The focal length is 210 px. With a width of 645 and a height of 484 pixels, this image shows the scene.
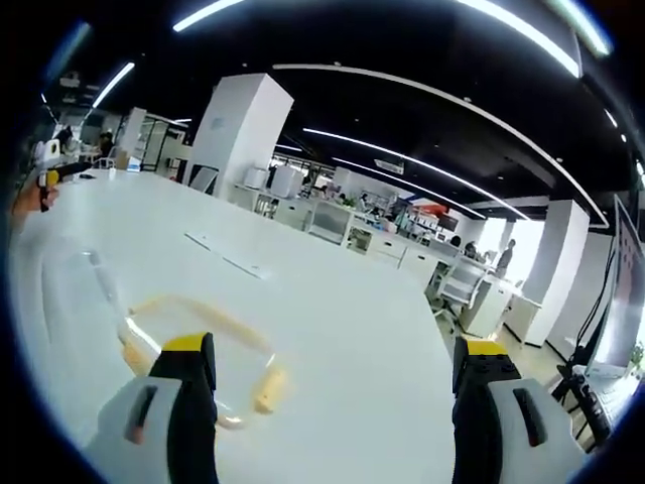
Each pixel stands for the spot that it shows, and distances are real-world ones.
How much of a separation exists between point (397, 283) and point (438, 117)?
12.071 feet

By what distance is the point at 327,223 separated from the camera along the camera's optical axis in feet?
8.299

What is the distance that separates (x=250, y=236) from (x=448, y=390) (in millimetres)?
732

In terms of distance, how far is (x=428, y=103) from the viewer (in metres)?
2.717

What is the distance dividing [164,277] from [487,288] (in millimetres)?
3201

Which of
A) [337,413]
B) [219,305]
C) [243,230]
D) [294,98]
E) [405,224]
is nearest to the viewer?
[337,413]

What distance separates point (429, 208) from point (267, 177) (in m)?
4.342

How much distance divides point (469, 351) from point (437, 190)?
627.4cm

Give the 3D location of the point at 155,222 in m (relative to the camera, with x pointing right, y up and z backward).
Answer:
(-0.566, 0.075, -0.493)

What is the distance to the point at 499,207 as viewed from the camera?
477.9 centimetres

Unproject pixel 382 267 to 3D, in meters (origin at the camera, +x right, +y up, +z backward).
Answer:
(0.211, -0.096, -0.933)

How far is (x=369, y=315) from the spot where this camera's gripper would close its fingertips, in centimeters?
37.1

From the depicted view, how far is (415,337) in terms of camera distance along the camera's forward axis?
0.434 metres

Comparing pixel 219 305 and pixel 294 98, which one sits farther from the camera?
pixel 294 98

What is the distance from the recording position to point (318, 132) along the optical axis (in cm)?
551.3

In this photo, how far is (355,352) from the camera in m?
0.330

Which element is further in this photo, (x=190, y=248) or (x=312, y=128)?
(x=312, y=128)

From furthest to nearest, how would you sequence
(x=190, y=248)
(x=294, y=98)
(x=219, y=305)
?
1. (x=294, y=98)
2. (x=190, y=248)
3. (x=219, y=305)

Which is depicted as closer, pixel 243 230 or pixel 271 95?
pixel 243 230

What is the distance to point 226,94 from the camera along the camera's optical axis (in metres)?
2.967

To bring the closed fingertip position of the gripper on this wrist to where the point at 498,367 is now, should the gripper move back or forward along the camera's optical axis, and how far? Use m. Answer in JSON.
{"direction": "back", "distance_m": 0.066}

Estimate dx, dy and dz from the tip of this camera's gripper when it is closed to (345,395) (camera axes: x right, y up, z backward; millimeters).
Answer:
(2, -142, -103)

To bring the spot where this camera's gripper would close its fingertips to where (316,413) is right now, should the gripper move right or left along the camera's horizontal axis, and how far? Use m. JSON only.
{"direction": "left", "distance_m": 0.032}

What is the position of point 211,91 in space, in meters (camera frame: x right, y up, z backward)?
(-2.836, 3.545, -3.280)

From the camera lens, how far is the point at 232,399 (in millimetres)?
167

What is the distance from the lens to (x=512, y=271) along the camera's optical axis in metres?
3.893

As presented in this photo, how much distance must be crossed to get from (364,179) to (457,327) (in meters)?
4.410
